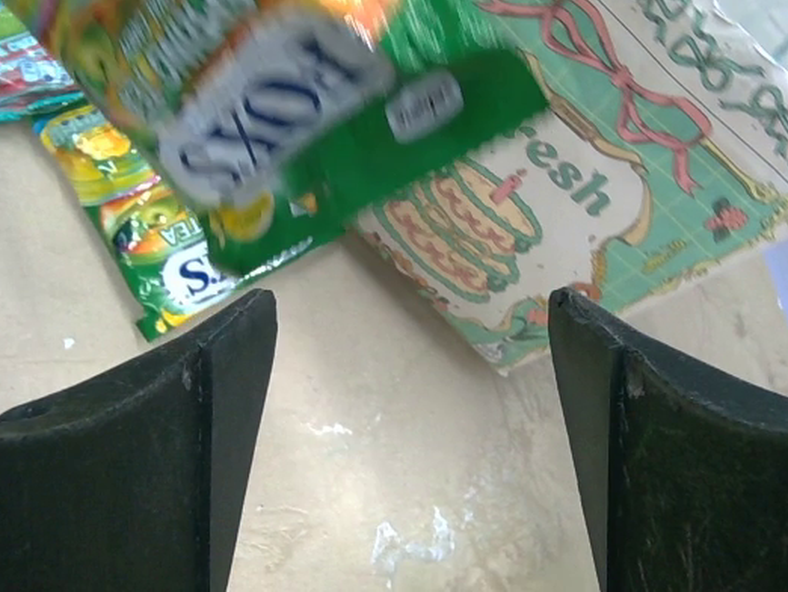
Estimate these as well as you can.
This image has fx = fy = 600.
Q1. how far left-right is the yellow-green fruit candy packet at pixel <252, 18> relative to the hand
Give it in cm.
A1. Roughly 3.3 cm left for the yellow-green fruit candy packet at pixel <252, 18>.

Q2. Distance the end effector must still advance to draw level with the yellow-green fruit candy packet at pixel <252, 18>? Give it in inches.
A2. That'd be 1.2 in.

